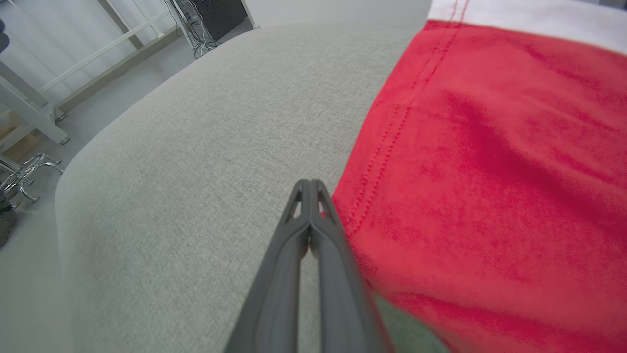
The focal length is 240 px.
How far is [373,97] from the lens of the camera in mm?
192

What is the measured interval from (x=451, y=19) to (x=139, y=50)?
360.2 cm

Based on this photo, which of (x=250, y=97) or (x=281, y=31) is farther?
(x=281, y=31)

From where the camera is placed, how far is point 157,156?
24.7 cm

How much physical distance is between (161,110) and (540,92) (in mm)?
378

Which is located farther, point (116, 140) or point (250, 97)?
point (116, 140)

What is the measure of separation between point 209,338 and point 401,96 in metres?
0.15

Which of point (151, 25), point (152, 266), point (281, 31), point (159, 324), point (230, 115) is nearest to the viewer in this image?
point (159, 324)

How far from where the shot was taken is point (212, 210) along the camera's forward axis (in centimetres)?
17.1

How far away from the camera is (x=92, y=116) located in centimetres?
216.6

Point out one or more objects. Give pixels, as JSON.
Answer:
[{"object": "garment", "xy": [480, 171]}]

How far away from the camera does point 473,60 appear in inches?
4.08

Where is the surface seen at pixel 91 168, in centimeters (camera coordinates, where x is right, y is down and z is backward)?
(-26.9, -0.5, -28.6)

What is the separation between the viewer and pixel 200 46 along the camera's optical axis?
2095 millimetres

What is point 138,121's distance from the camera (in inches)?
12.74

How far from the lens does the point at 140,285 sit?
0.16m

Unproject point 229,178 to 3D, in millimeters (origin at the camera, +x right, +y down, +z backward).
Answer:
(-64, 4, -185)

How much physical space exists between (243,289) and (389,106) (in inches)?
4.71
